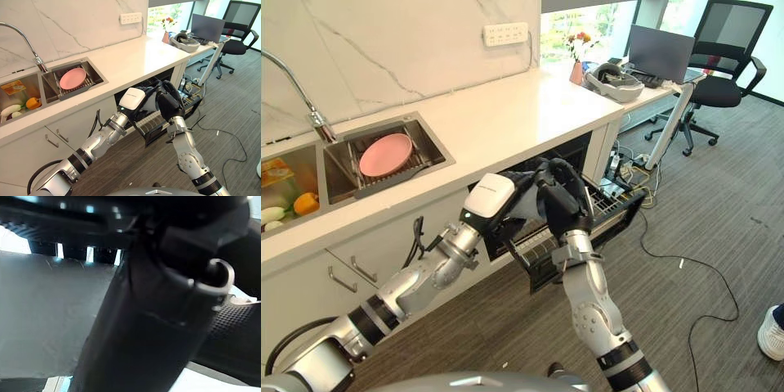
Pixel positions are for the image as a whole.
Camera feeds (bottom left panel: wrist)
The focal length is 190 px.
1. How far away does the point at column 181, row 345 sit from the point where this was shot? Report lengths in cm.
6.2 cm
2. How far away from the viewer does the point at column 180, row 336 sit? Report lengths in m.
0.060 m
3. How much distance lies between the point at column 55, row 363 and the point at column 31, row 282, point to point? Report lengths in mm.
40 mm
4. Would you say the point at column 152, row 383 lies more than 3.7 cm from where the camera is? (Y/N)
Y
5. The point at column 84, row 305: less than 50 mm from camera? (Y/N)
N
